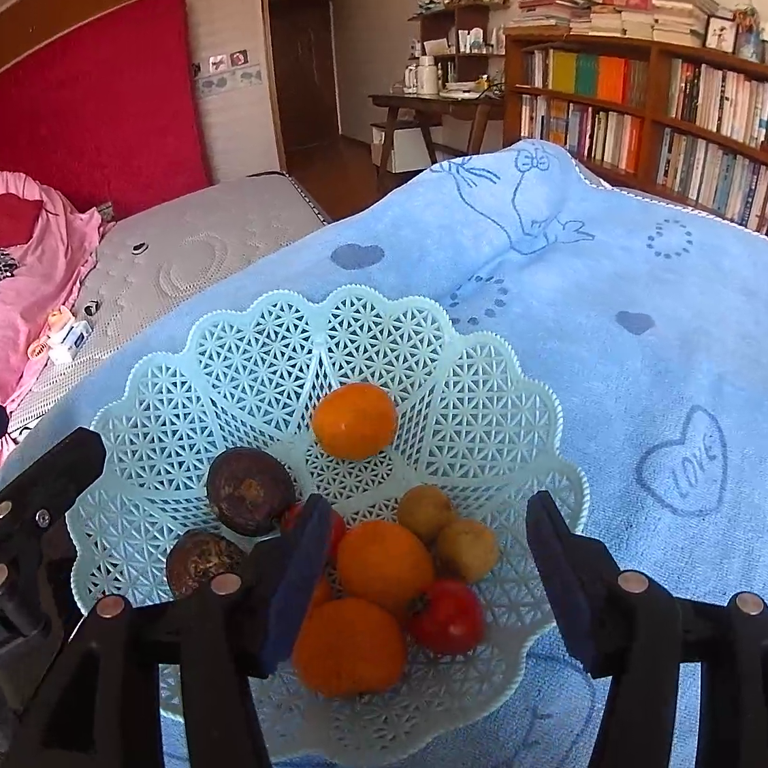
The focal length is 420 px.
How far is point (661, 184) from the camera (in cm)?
113.9
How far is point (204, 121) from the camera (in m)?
2.449
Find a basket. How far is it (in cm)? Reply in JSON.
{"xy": [480, 431], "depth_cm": 20.1}
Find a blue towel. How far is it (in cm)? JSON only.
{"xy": [760, 434], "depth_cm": 20.8}
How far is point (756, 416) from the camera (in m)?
0.218
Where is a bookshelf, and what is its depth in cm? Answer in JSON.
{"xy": [662, 133], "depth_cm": 103.7}
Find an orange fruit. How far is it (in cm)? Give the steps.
Pixel: (355, 421)
Edges: (317, 440), (393, 403)
Size in pixels = sqrt((393 - 317)**2 + (440 - 403)**2) = 85 px
Real size ~ 3.9 cm
Depth = focal length * real size / size in pixels = 420 * 3.9 / 85 = 19.3 cm
